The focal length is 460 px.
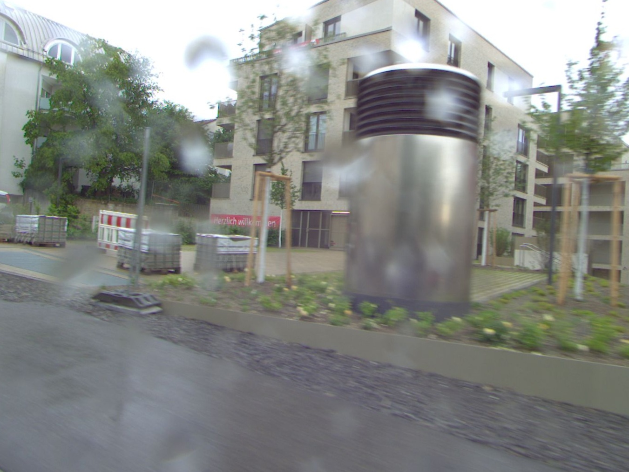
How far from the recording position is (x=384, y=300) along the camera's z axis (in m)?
5.67

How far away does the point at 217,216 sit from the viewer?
3288 centimetres

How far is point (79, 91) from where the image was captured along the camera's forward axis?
2969cm

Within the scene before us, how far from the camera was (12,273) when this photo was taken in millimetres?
8112

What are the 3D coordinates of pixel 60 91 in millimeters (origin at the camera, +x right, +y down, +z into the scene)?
(-16478, -9009, 30268)

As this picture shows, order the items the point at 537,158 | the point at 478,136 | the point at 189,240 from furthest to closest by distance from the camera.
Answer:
the point at 537,158 → the point at 189,240 → the point at 478,136

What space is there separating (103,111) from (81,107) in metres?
8.36

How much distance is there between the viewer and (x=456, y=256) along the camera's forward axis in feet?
18.6

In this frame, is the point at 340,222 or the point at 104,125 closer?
the point at 340,222

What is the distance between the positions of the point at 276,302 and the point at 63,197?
2899 centimetres

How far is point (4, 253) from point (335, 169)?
18742 mm

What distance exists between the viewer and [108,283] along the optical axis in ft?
26.3

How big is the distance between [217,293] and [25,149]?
33.0 metres

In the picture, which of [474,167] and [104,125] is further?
[104,125]

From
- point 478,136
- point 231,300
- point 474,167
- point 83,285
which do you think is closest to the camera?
point 474,167

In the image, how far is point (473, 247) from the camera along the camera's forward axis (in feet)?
19.1

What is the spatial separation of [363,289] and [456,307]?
1.17 m

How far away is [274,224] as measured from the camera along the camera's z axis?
29.6 metres

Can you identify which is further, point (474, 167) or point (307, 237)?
point (307, 237)

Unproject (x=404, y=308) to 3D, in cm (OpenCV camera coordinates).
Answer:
(110, 84, 555)

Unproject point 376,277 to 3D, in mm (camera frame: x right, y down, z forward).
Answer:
(786, 497, 5761)

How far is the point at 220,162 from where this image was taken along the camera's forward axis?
33.0m

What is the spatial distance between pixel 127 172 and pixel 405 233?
32.2m
